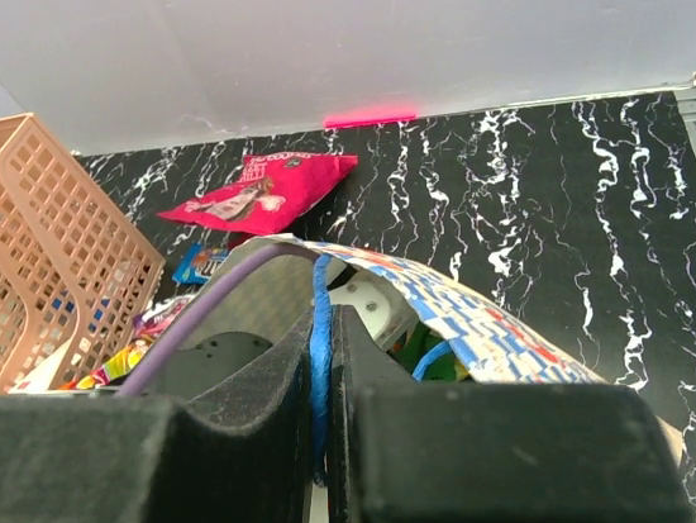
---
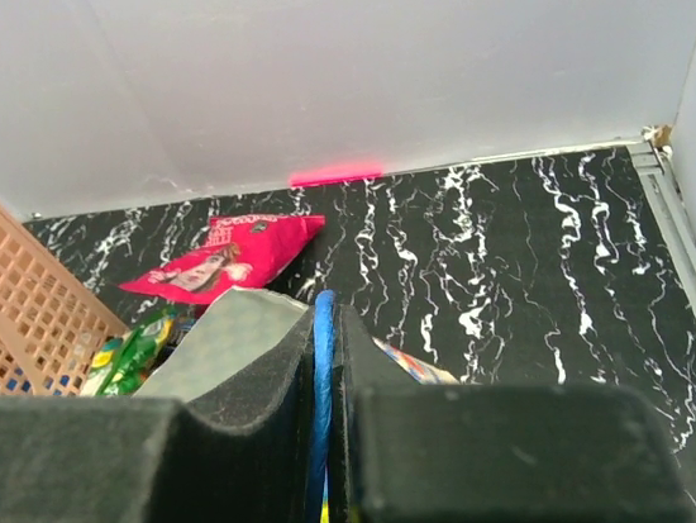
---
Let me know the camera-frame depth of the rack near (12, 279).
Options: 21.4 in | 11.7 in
21.4 in

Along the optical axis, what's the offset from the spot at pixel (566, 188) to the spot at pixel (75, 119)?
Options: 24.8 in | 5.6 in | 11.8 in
5.6 in

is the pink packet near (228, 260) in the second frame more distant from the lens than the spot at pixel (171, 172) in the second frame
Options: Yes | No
No

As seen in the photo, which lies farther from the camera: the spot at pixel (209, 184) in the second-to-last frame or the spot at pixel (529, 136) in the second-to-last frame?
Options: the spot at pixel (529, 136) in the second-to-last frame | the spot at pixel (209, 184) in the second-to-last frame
the spot at pixel (209, 184) in the second-to-last frame

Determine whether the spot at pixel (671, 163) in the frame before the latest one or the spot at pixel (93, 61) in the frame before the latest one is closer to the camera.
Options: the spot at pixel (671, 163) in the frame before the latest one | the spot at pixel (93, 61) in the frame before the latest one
the spot at pixel (671, 163) in the frame before the latest one

